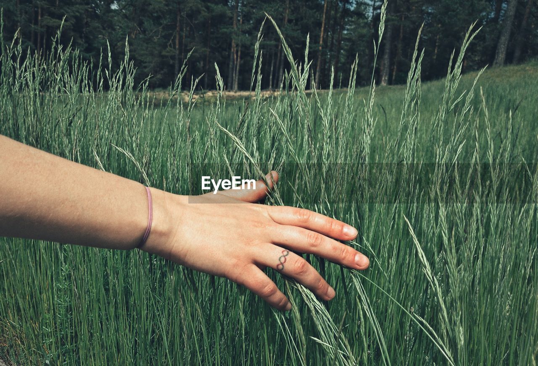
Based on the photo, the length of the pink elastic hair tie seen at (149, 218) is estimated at 5.2 centimetres.
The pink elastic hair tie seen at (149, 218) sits 39.0 centimetres from the camera.
